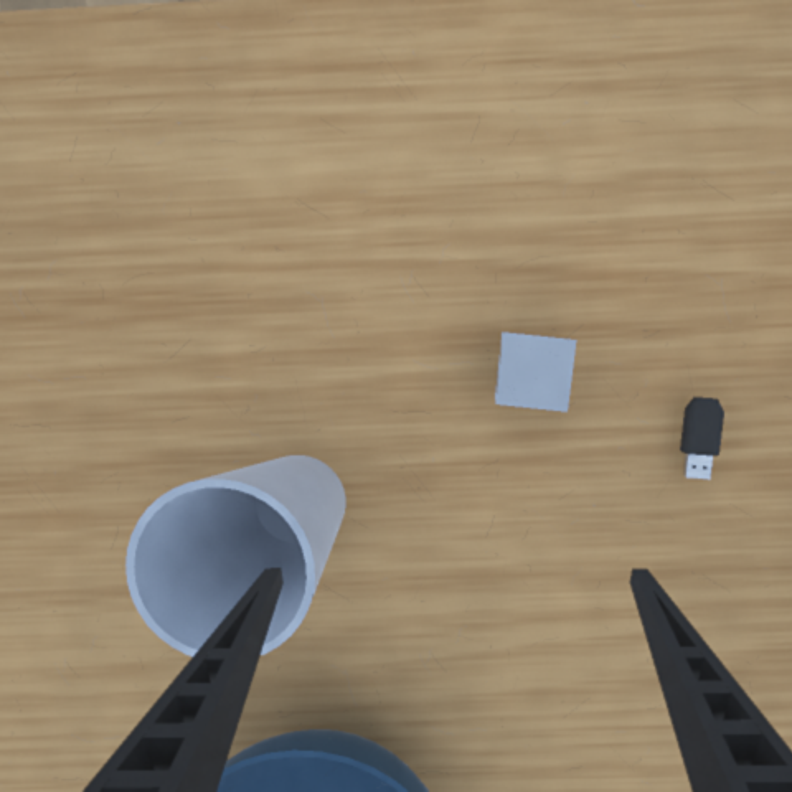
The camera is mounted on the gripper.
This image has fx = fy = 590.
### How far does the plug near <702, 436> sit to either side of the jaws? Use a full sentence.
The left/right gap between the gripper fingers and the plug near <702, 436> measures 11.6 centimetres right.

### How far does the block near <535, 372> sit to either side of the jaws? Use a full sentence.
The left/right gap between the gripper fingers and the block near <535, 372> measures 3.3 centimetres right.

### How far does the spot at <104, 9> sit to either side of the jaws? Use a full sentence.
The left/right gap between the gripper fingers and the spot at <104, 9> measures 16.6 centimetres left.

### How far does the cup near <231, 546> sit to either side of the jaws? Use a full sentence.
The left/right gap between the gripper fingers and the cup near <231, 546> measures 10.5 centimetres left.

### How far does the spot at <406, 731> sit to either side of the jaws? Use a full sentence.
The left/right gap between the gripper fingers and the spot at <406, 731> measures 3.0 centimetres left.

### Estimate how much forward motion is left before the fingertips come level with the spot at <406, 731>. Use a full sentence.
In the gripper's forward direction, the gap from the tips to the spot at <406, 731> measures 10.2 centimetres.

